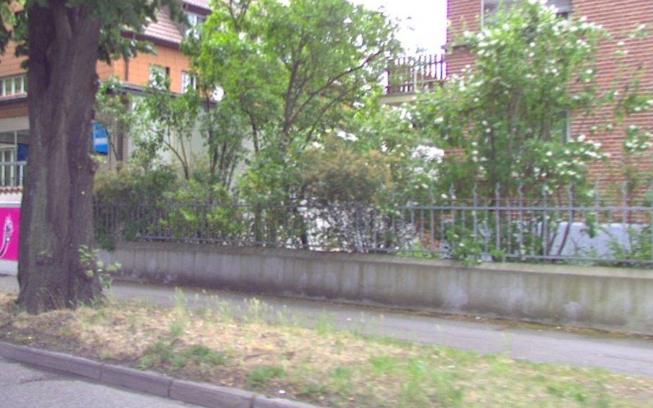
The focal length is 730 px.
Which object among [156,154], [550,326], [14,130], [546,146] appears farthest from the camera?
[14,130]

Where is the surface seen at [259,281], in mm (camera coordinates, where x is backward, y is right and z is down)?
(-11816, -1109, 1218)

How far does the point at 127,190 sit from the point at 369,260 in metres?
5.09

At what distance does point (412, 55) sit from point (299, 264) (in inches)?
189

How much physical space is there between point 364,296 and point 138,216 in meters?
5.24

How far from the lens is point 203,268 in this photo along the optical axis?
12418 mm

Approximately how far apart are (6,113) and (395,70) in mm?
11001

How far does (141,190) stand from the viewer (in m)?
13.6

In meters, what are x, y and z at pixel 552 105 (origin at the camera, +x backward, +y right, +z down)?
(-11.16, 3.14, -1.38)

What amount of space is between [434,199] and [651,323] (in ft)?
9.80

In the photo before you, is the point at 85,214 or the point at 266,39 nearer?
the point at 85,214

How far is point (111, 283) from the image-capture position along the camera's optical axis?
29.0 ft

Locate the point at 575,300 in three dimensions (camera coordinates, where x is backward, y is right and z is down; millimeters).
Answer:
(-9430, 2904, 1121)

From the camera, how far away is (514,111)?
10746 mm

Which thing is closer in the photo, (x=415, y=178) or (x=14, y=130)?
(x=415, y=178)

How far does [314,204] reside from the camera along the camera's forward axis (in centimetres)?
1160

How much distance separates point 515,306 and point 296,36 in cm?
563

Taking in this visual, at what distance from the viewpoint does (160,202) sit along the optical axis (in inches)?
517

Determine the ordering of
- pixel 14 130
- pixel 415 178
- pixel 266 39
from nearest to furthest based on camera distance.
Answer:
pixel 415 178, pixel 266 39, pixel 14 130

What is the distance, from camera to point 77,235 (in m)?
8.31

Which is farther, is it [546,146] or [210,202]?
[210,202]

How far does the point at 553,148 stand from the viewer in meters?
10.1

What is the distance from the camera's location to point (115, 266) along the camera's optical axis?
8.91 meters
